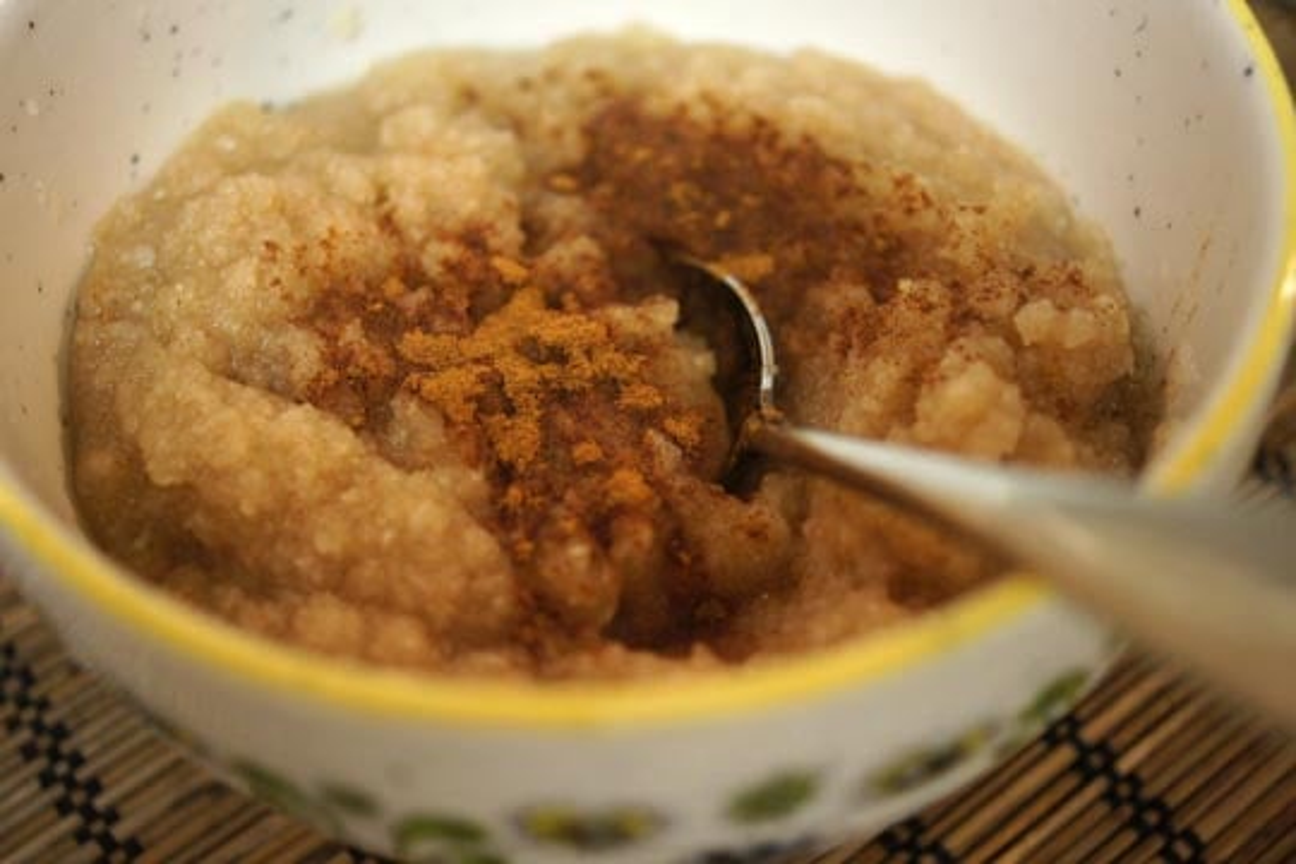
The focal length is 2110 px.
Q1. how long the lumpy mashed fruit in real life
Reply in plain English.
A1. I'd guess 113 mm.

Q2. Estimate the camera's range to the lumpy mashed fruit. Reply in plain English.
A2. Around 226 mm.

